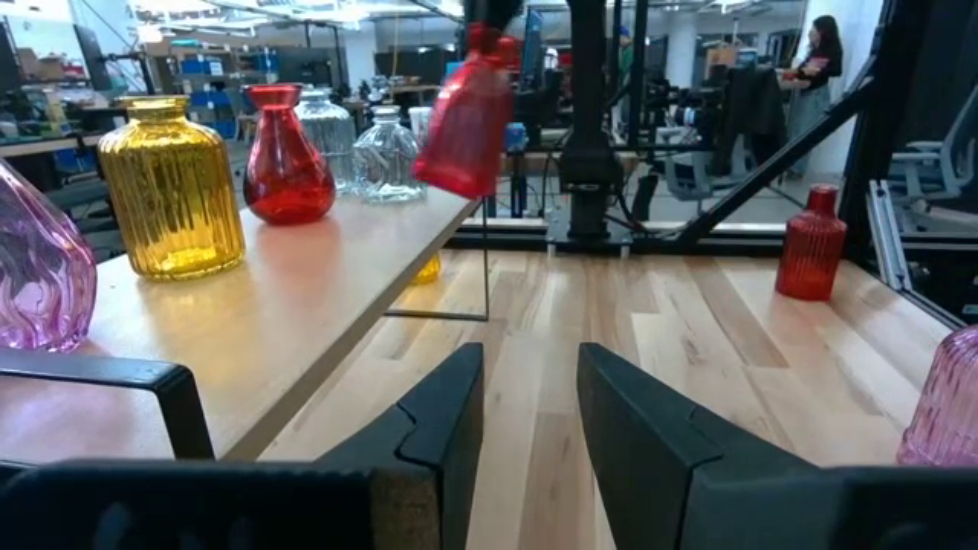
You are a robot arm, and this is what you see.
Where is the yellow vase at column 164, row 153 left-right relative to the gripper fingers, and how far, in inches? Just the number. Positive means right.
-7.0
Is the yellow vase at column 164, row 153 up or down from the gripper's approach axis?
up
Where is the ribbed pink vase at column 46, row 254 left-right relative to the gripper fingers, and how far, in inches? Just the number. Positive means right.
-7.2
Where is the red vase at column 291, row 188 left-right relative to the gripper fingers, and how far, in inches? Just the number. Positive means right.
-6.4
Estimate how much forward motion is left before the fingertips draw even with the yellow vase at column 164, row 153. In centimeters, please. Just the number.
15.8
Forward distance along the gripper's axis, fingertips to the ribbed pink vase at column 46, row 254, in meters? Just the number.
0.084
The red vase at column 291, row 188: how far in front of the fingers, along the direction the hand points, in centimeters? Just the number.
27.4
